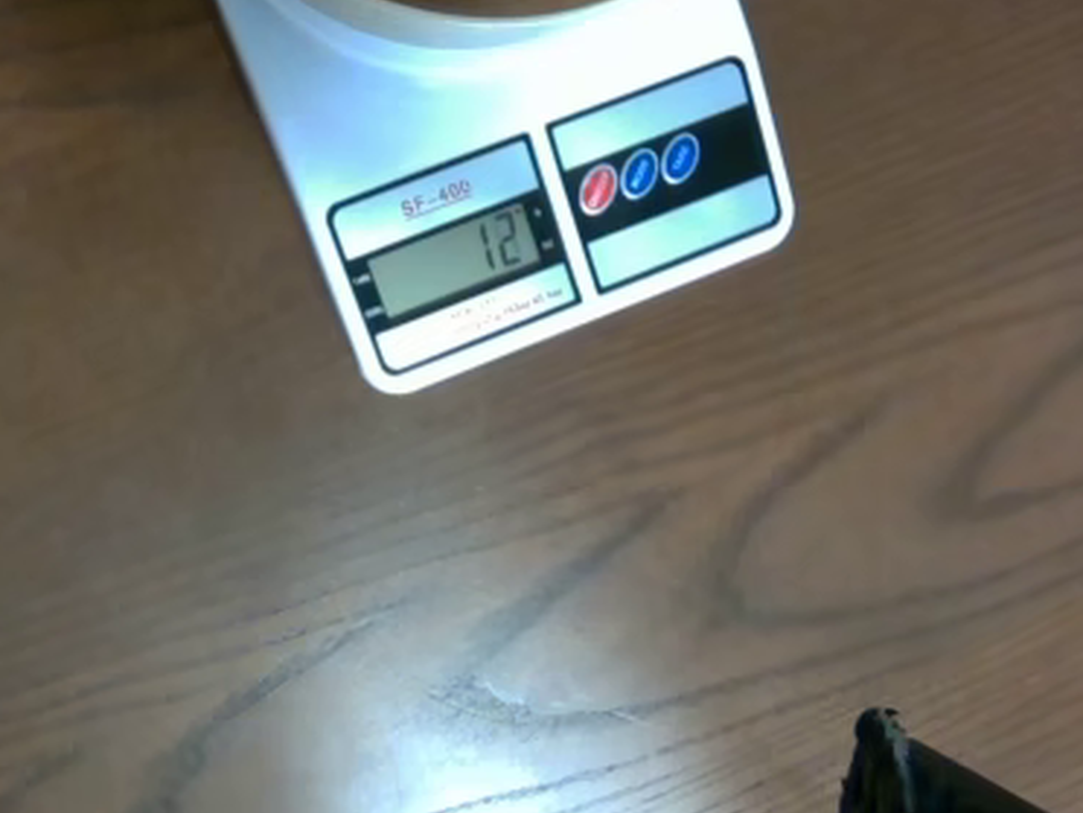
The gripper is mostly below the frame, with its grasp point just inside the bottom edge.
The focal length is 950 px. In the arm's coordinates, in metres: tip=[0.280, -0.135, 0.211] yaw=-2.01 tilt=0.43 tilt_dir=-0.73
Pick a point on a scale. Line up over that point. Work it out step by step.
Scale: at (537, 173)
Going straight down, the gripper lands at: (318, 526)
Error right in the image ≈ 0.064 m
Error up in the image ≈ 0.112 m
Image right, in the arm's axes = (cos(yaw), sin(yaw)) = (cos(-2.01), sin(-2.01)) = (-0.425, -0.905)
Image up, in the arm's axes = (-sin(yaw), cos(yaw)) = (0.905, -0.425)
Move = error right × image right + error up × image up = 0.064 × (-0.425, -0.905) + 0.112 × (0.905, -0.425) = (0.074, -0.106) m
Goal = tip + move = (0.280, -0.135) + (0.074, -0.106) = (0.354, -0.241) m
Distance to move = √(0.074² + (-0.106)²) = 0.129 m
Lined up to begin with (within 0.02 m)? 0.129 ≥ 0.02, so no
